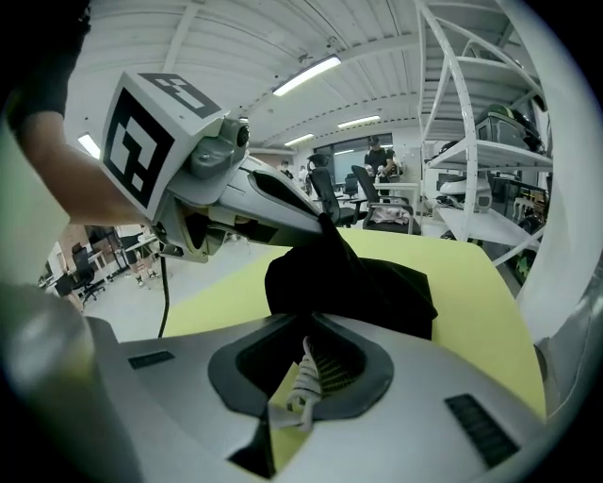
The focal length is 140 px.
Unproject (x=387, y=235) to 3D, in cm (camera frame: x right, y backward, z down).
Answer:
(28.5, -43.8, -2.9)

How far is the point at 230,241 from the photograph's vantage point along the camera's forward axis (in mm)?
2872

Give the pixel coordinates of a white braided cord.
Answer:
(307, 373)

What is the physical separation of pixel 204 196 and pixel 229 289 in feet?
0.98

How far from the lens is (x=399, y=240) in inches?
15.58

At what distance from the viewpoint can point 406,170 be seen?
3.76 metres

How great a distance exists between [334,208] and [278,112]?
11.291ft

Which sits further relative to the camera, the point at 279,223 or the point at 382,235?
the point at 382,235

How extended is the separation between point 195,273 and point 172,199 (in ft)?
7.66

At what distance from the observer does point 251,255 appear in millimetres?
2105

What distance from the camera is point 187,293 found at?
1.37 m

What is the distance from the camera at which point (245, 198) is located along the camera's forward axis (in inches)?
3.69

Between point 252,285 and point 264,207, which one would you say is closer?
point 264,207

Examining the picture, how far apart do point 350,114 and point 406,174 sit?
2.57m

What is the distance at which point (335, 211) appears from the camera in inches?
58.85

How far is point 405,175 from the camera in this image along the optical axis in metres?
3.85

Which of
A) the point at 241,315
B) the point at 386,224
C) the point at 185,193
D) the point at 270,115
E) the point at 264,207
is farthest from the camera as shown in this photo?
the point at 270,115

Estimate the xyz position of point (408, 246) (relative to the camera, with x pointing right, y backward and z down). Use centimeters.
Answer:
(30.3, -35.5, 0.7)
